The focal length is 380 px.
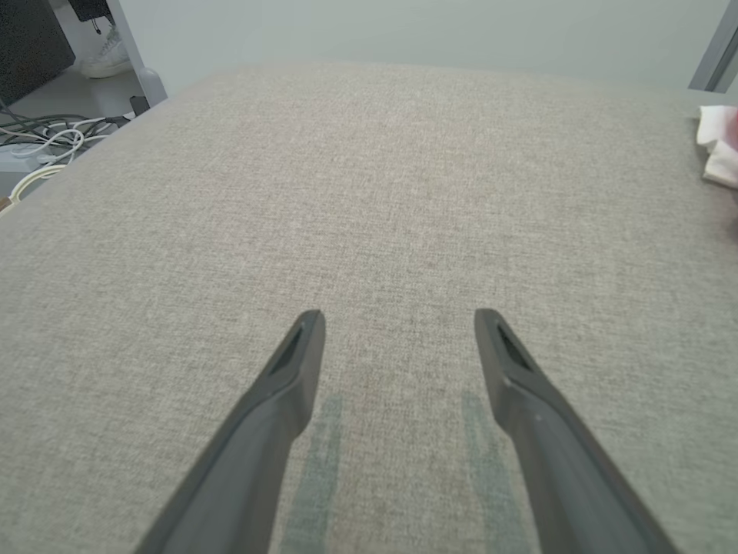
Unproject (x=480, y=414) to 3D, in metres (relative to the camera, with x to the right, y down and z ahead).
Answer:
(0.037, 0.046, 0.121)

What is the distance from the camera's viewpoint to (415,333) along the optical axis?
14.2 centimetres

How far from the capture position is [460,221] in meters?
0.18

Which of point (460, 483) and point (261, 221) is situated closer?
point (460, 483)

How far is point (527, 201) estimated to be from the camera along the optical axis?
7.39 inches

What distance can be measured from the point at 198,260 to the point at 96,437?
0.259ft

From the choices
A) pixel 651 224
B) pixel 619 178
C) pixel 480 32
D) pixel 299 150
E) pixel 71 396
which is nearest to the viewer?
pixel 71 396

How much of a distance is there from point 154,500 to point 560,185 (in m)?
0.22

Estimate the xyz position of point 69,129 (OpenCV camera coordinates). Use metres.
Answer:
(-0.743, -0.366, 1.007)

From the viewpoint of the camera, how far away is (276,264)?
173 mm

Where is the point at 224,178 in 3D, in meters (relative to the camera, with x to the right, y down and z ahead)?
(-0.080, -0.055, 0.225)

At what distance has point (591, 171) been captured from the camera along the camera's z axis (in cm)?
20.3

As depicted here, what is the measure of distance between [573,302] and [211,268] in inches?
6.08

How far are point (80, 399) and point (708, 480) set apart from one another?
0.21 meters

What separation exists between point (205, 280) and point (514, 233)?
0.458 feet

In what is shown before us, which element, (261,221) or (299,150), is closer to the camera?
(261,221)

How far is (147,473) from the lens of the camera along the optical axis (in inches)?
4.82

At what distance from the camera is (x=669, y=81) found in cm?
55.4

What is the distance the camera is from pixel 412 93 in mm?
300

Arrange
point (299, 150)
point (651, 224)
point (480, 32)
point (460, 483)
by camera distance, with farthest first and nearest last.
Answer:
point (480, 32)
point (299, 150)
point (651, 224)
point (460, 483)

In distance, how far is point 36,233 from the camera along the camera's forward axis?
0.706ft

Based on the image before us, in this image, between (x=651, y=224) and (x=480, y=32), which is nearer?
(x=651, y=224)

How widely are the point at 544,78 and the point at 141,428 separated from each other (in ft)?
1.26
